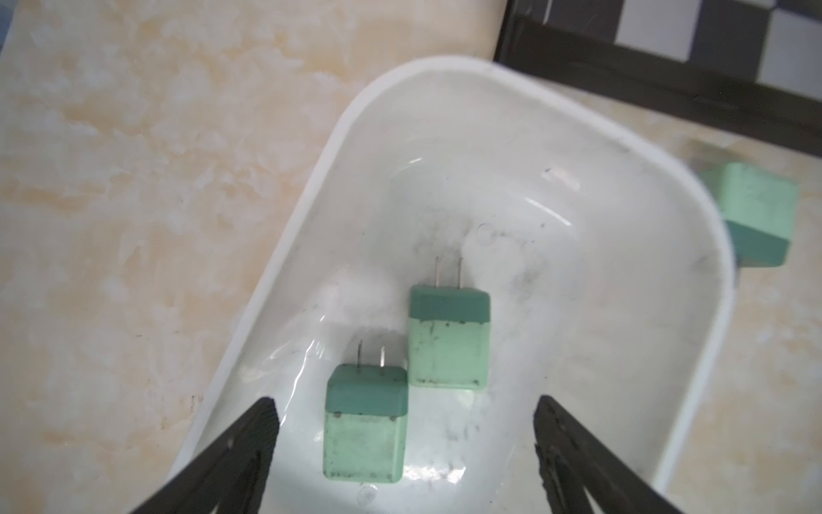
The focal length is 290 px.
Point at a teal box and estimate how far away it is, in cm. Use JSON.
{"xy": [449, 315], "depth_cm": 14.1}
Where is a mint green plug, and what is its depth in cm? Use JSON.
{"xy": [746, 206], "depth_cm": 14.8}
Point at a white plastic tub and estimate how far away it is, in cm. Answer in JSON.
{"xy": [466, 165], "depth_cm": 16.8}
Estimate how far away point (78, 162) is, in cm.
17.2
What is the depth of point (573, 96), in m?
0.175
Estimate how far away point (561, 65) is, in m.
0.161
